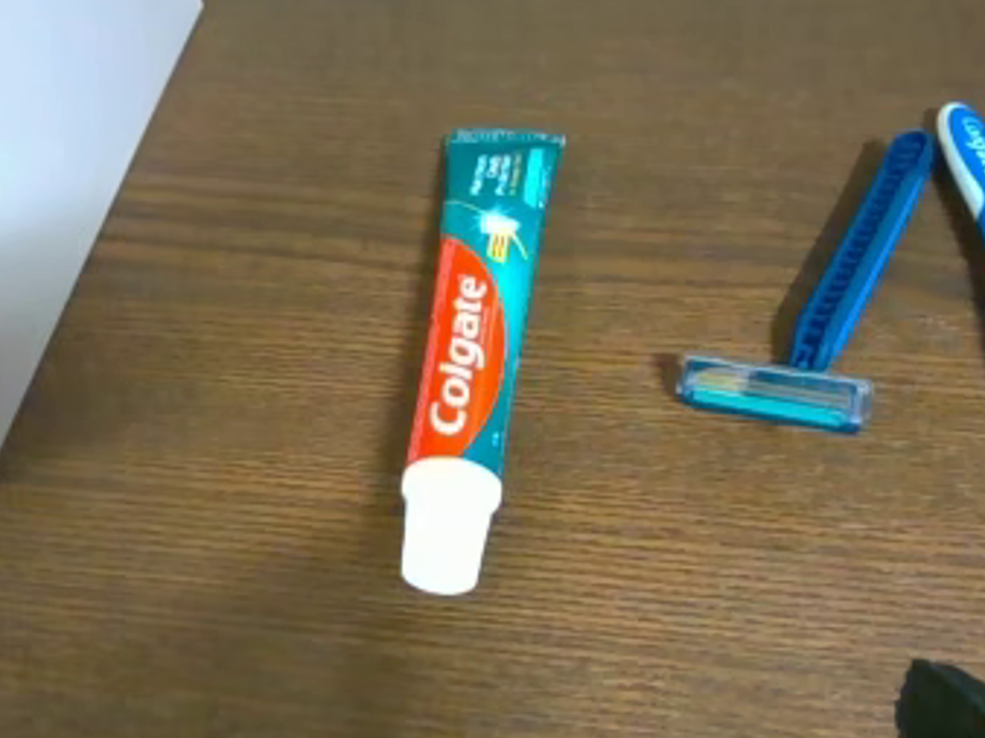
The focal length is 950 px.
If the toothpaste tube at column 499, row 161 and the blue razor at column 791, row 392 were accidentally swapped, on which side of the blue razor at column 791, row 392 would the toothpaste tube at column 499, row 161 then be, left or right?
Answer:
right
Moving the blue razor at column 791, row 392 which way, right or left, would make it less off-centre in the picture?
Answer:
left
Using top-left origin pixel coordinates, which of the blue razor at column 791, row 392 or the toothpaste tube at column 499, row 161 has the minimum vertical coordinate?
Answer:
the toothpaste tube
